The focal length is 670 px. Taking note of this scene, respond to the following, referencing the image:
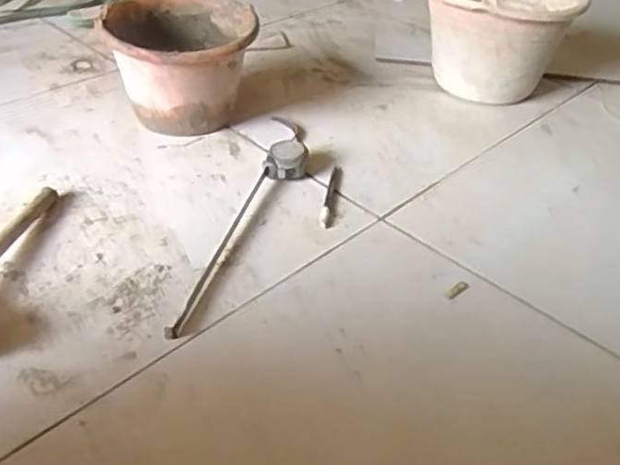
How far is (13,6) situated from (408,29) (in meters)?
0.900

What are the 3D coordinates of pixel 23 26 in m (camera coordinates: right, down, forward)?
(-0.613, -0.442, 1.459)

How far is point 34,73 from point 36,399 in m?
0.780

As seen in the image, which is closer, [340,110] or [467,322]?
[467,322]

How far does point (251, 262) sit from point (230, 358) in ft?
0.519

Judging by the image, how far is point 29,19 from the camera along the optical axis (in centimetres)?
148.1

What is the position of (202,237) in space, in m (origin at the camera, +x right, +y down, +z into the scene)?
(-0.139, 0.006, 0.875)

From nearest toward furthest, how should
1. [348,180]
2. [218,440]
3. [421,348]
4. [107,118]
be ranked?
[218,440] < [421,348] < [348,180] < [107,118]

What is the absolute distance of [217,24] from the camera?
117.5 centimetres

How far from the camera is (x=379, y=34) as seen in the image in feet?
5.002

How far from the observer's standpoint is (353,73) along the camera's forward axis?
134.2 centimetres

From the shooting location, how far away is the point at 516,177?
3.443 feet

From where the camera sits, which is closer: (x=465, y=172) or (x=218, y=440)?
(x=218, y=440)

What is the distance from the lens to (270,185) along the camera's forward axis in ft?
3.237

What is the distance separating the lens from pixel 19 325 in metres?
0.745

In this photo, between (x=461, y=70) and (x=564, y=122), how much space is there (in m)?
0.221

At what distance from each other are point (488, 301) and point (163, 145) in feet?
1.851

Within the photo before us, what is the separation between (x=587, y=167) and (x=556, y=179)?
97 millimetres

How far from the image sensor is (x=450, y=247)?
3.001 feet

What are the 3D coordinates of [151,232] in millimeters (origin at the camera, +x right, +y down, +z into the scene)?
(-209, -1, 896)

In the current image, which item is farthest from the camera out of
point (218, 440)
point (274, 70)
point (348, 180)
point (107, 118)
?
point (274, 70)

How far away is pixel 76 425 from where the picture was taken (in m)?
0.652

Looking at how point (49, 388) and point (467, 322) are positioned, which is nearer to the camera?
point (49, 388)
